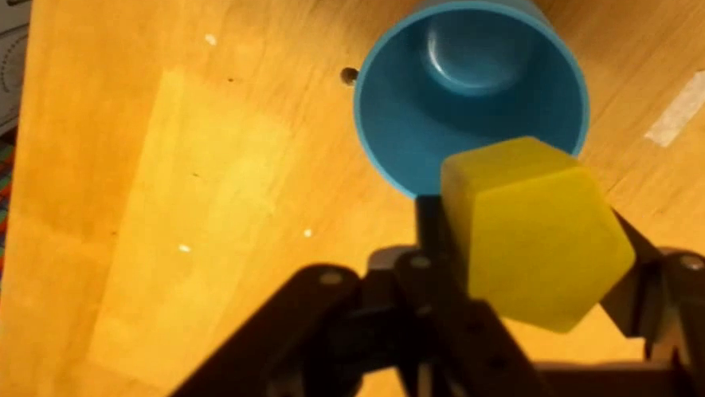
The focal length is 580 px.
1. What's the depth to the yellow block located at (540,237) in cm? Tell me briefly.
It's 12.6 cm away.
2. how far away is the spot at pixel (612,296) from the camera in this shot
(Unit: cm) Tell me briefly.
It's roughly 13.7 cm from the lens.
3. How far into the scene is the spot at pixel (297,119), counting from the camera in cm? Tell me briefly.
Somewhere near 31.5 cm.
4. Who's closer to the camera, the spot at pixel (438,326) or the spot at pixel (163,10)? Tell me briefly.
Closer: the spot at pixel (438,326)
